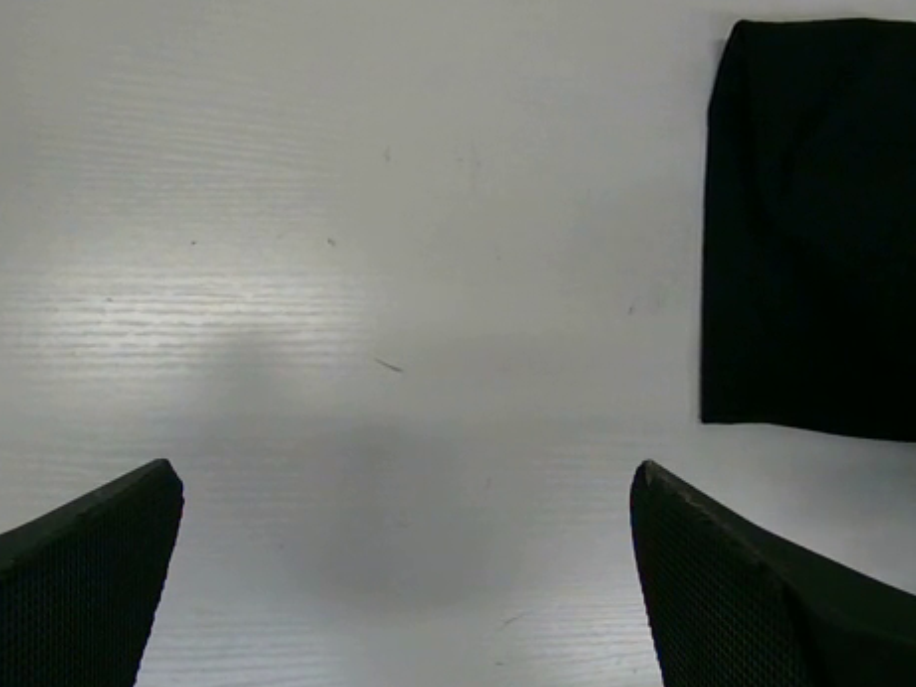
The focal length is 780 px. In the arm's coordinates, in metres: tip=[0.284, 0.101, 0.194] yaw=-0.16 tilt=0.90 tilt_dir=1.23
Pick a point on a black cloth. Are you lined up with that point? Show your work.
Black cloth: pixel (883, 300)
Going straight down, the gripper lands at: (321, 426)
Error right in the image ≈ 0.277 m
Error up in the image ≈ 0.061 m
Image right, in the arm's axes = (cos(yaw), sin(yaw)) = (cos(-0.16), sin(-0.16)) = (0.987, -0.159)
Image up, in the arm's axes = (-sin(yaw), cos(yaw)) = (0.159, 0.987)
Move = error right · image right + error up · image up = 0.277 · (0.987, -0.159) + 0.061 · (0.159, 0.987) = (0.283, 0.016) m
Goal = tip + move = (0.284, 0.101) + (0.283, 0.016) = (0.567, 0.117) m
Distance to move = √(0.283² + 0.016²) = 0.283 m
Lined up (within 0.02 m)? 0.283 ≥ 0.02, so no
